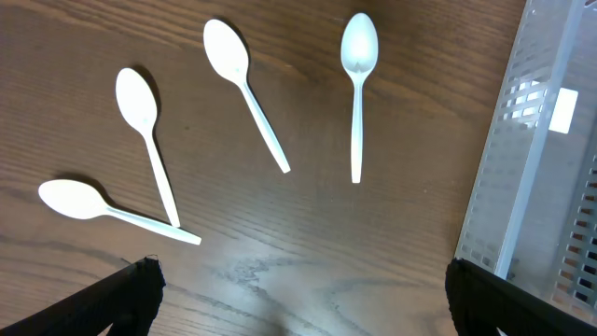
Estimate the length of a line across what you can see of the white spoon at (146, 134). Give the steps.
Physical span ≈ 17.1 cm
Edges: (124, 68), (178, 227)
Apparent span = √((178 - 124)² + (227 - 68)²) = 168 px
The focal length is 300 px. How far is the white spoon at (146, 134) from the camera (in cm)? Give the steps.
Distance = focal length · physical span / apparent span = 300 · 17.1 / 168 = 30.5 cm
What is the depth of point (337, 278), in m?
0.321
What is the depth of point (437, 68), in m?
0.313
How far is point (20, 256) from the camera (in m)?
0.322
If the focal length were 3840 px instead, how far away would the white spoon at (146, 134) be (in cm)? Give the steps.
Distance = focal length · physical span / apparent span = 3840 · 17.1 / 168 = 390.9 cm
